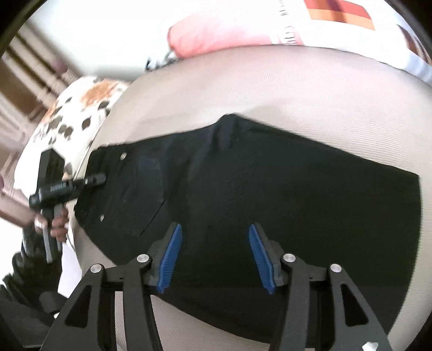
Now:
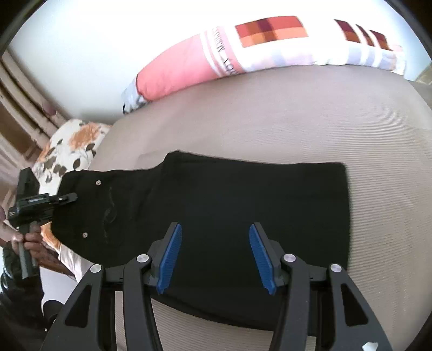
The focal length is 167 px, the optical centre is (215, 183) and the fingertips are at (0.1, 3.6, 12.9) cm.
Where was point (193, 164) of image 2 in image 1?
[261, 134]
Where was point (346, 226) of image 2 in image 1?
[416, 239]
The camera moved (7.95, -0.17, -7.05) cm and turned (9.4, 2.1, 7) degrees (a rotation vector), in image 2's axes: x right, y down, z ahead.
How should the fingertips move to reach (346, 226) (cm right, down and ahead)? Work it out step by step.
Match in image 1: (416, 239)
Lens distortion: too large to triangulate
Estimated depth ~ 13.8 cm
Right of the camera ~ 14.6 cm
Down from the camera ~ 4.8 cm
From the fingertips = (right, down, depth) - fingertips = (14.6, 4.8, 13.8) - (0.1, 3.6, 12.9) = (14.5, 1.2, 0.9) cm
Would closing now pinch that exact spot? no
